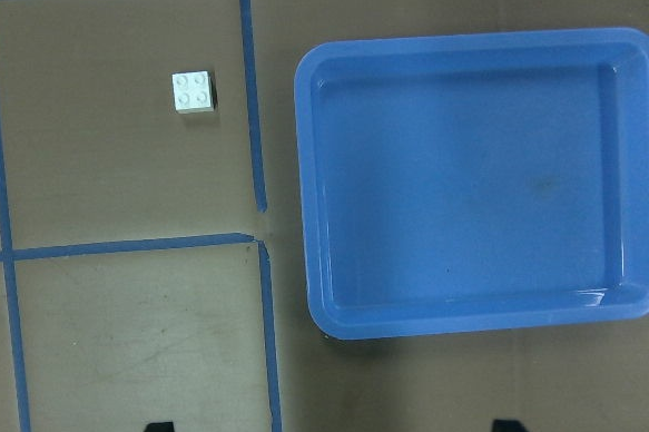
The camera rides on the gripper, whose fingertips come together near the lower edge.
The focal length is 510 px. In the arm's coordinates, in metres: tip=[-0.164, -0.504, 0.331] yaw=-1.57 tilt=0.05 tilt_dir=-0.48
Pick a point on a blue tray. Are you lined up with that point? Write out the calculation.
Blue tray: pixel (474, 166)
Going straight down, the gripper lands at: (300, 280)
Gap right in the picture ≈ 0.167 m
Gap up in the picture ≈ 0.108 m
Picture right, in the arm's axes = (cos(yaw), sin(yaw)) = (cos(-1.57), sin(-1.57)) = (0.001, -1.000)
Picture up, in the arm's axes = (-sin(yaw), cos(yaw)) = (1.000, 0.001)
Move = gap right × picture right + gap up × picture up = 0.167 × (0.001, -1.000) + 0.108 × (1.000, 0.001) = (0.108, -0.167) m
Goal = tip + move = (-0.164, -0.504) + (0.108, -0.167) = (-0.056, -0.671) m
Length of the move = √(0.108² + (-0.167)²) = 0.199 m
Lined up (within 0.02 m)? 0.199 ≥ 0.02, so no
